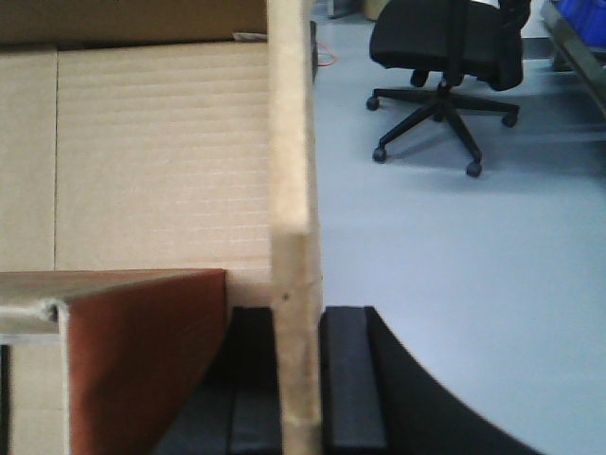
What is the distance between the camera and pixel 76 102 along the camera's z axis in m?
0.292

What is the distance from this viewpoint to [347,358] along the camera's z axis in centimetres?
8.9

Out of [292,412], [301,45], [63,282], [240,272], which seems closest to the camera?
[292,412]

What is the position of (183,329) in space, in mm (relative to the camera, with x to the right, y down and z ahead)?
(-50, 49, 197)

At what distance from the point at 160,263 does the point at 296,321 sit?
19.4 centimetres

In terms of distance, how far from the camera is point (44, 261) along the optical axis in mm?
275

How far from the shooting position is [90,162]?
28.3cm

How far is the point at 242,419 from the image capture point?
2.98 inches

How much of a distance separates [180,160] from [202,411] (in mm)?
218

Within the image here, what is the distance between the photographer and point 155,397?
17.1 centimetres

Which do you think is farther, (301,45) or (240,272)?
(240,272)

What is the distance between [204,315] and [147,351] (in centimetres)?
6.9

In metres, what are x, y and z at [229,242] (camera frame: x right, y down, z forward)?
(-0.042, 0.017, 0.271)

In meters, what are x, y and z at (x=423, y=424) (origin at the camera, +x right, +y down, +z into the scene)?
(0.017, 0.030, 0.067)

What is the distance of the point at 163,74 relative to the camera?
0.947 feet

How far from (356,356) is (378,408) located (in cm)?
1.3

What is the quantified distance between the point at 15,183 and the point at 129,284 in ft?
0.612

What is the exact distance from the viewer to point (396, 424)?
6.9cm

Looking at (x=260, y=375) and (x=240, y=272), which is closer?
(x=260, y=375)

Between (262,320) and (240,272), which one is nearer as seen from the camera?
(262,320)

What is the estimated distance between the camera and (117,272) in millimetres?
247

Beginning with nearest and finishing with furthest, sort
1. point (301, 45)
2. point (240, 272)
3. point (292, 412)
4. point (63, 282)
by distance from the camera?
point (292, 412) < point (301, 45) < point (63, 282) < point (240, 272)

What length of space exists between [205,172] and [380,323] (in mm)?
196
